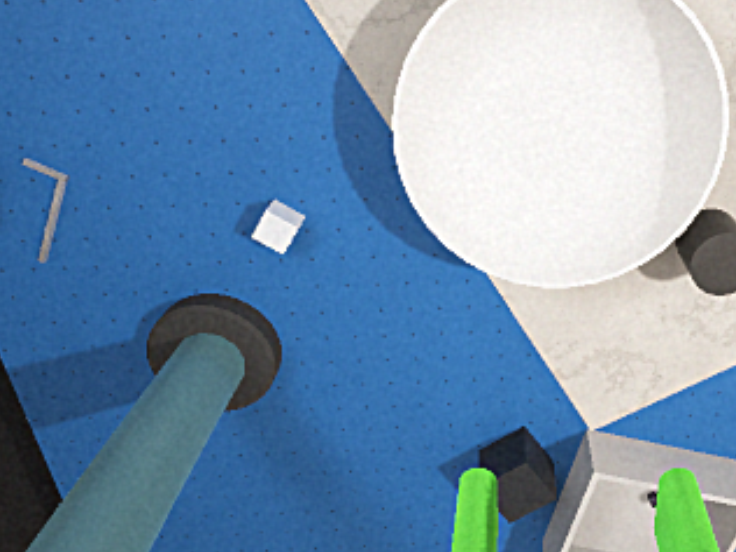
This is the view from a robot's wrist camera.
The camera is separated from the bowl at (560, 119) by 43.6 cm.
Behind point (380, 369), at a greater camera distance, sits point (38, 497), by 24.2 cm.
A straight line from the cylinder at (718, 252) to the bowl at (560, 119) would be 13.2 cm long.
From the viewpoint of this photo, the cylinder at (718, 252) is 41.3 cm away.
